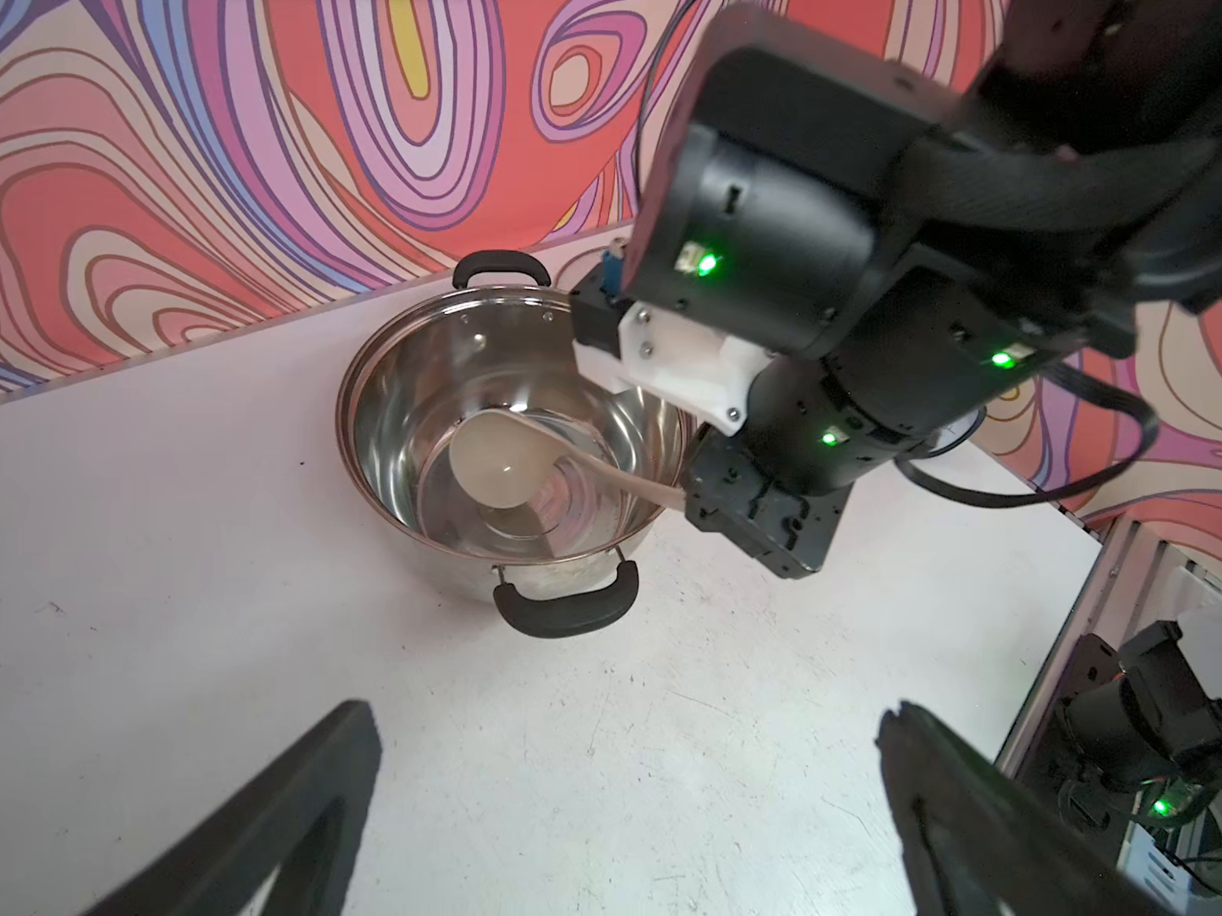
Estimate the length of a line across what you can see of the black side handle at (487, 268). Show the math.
Real span ~ 8.2 cm
Opposite edges: (454, 269), (545, 267)
Span in the image = sqrt((545 - 454)**2 + (269 - 267)**2) = 91 px
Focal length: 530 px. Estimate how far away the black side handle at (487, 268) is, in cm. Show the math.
Distance from the camera = focal length * real span / span in the image = 530 * 8.2 / 91 = 47.8 cm
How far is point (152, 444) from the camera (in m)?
0.446
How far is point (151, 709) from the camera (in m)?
0.334
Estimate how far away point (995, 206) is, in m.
0.113
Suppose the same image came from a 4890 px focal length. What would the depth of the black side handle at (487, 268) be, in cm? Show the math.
Distance from the camera = focal length * real span / span in the image = 4890 * 8.2 / 91 = 440.6 cm
